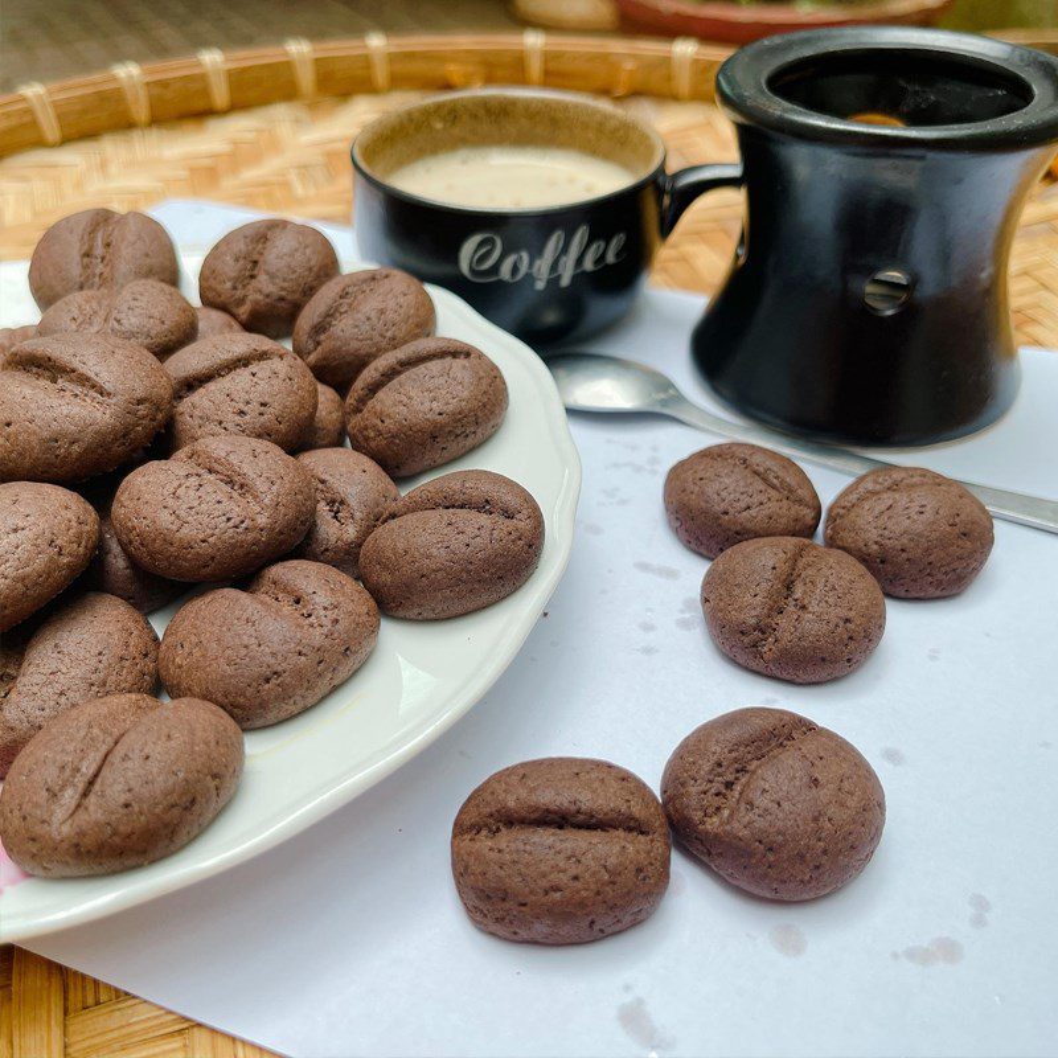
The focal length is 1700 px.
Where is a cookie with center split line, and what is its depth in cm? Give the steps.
Location: (270, 642)
Edges: (162, 676), (376, 610)
Apparent span = √((376 - 162)² + (676 - 610)²) = 224 px
Actual span ≈ 4.4 cm
Depth = focal length × actual span / apparent span = 1700 × 4.4 / 224 = 33.4 cm
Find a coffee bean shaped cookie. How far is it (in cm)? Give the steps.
Location: (775, 804)
Edges: (669, 762), (876, 844)
Apparent span = √((876 - 669)² + (844 - 762)²) = 223 px
Actual span ≈ 4.2 cm
Depth = focal length × actual span / apparent span = 1700 × 4.2 / 223 = 32.0 cm
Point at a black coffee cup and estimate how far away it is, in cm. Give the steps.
Location: (534, 241)
Edges: (357, 188), (735, 183)
Apparent span = √((735 - 357)² + (188 - 183)²) = 378 px
Actual span ≈ 9.9 cm
Depth = focal length × actual span / apparent span = 1700 × 9.9 / 378 = 44.5 cm
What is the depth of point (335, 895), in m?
0.32
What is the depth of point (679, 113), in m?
0.58
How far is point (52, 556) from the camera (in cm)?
33.2
